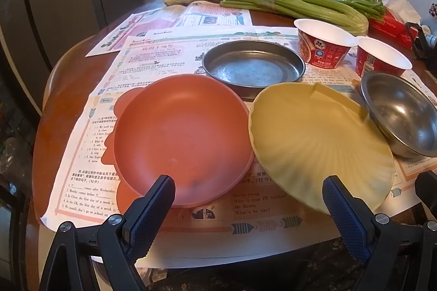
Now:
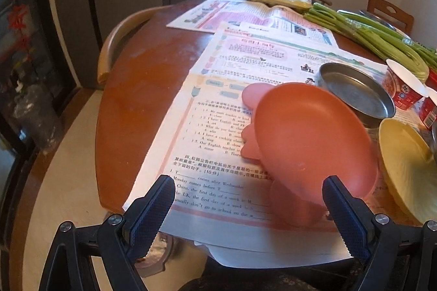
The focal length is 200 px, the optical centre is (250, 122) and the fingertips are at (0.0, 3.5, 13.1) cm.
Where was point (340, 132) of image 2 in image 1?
[215, 115]
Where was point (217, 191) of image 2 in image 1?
[95, 197]
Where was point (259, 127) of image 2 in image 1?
[121, 133]
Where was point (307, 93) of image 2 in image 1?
[177, 84]
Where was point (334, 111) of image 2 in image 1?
[208, 94]
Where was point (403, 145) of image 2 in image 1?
[319, 109]
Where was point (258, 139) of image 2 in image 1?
[117, 145]
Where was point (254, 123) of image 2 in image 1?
[116, 131]
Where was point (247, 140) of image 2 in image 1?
[107, 149]
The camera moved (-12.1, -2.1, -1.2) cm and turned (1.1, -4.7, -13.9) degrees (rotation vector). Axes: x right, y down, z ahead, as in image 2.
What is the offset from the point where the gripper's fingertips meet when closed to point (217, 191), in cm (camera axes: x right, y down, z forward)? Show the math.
Match in image 1: (95, 197)
Lens distortion: too large to triangulate
Estimated depth ≈ 16.1 cm
Right of the camera ≈ -2.9 cm
Down from the camera ≈ 5.9 cm
From the fingertips = (right, down, depth) - fingertips = (-2.9, 5.9, 16.1) - (0.0, 3.5, 13.1) = (-2.9, 2.4, 3.0) cm
Between the fingers? no
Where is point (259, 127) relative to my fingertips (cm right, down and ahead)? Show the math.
Match in image 1: (121, 133)
Lens distortion: too large to triangulate
Estimated depth ≈ 19.0 cm
Right of the camera = (x - centre x) · depth / focal length = (259 - 250) · 19.0 / 200 = 0.9 cm
Down from the camera = (y - centre y) · depth / focal length = (127 - 122) · 19.0 / 200 = 0.5 cm
From the fingertips = (right, down, depth) - fingertips = (0.9, 0.5, 19.0) - (0.0, 3.5, 13.1) = (0.9, -3.0, 5.9) cm
Between the fingers? no
